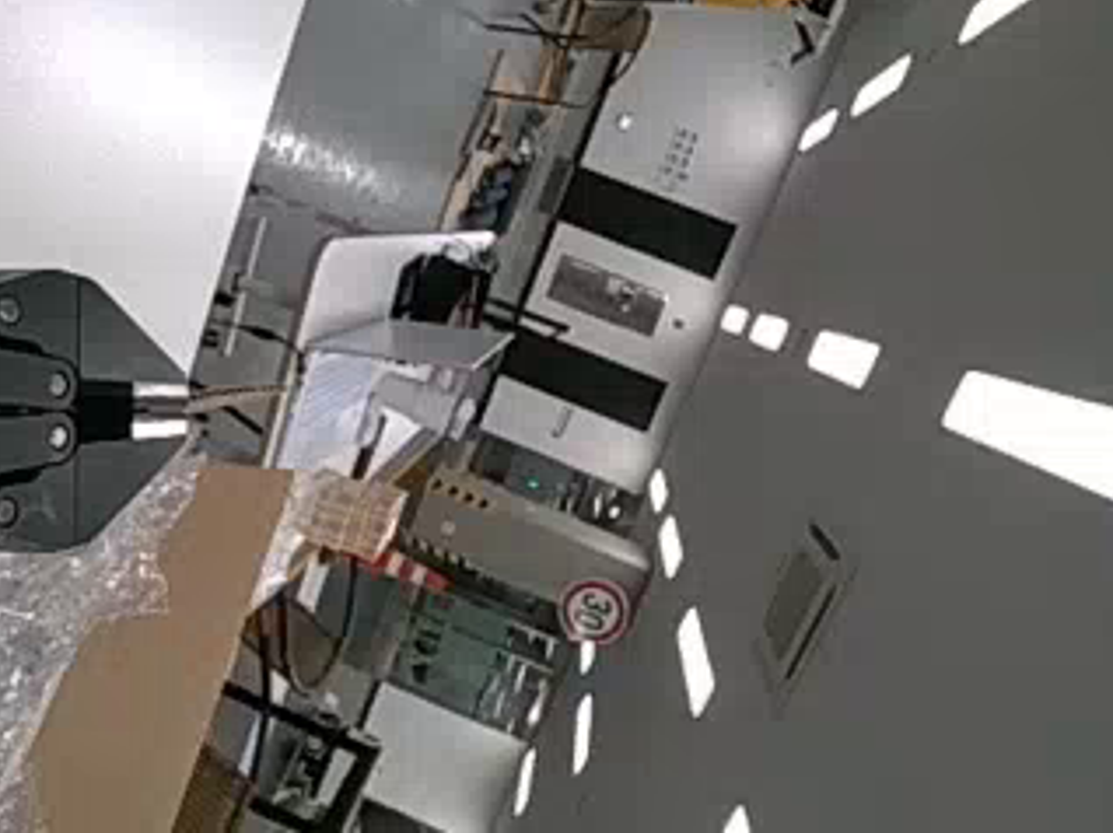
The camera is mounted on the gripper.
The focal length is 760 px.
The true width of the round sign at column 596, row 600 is 43.8 cm.
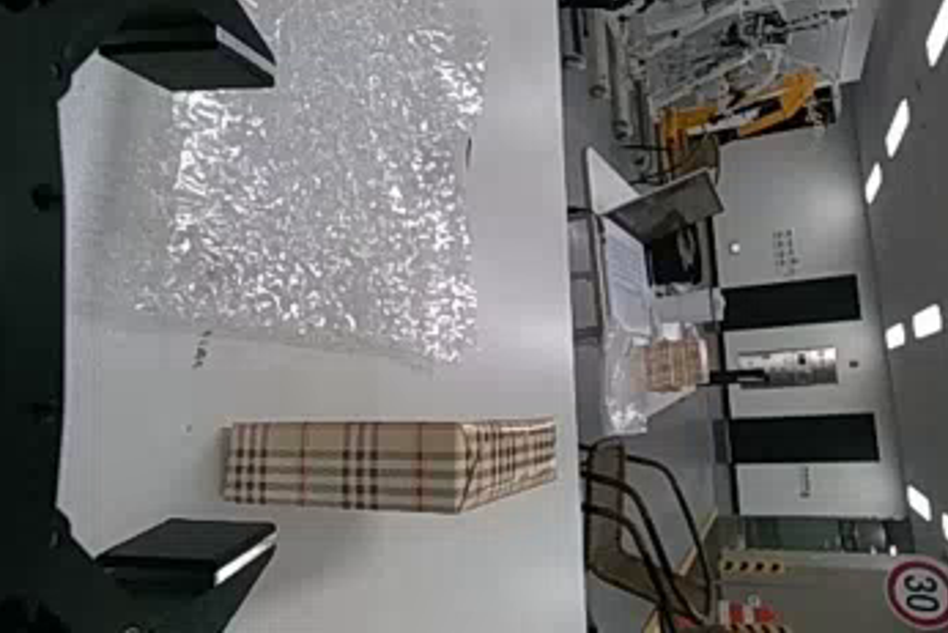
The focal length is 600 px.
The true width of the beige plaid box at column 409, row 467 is 2.9 cm.
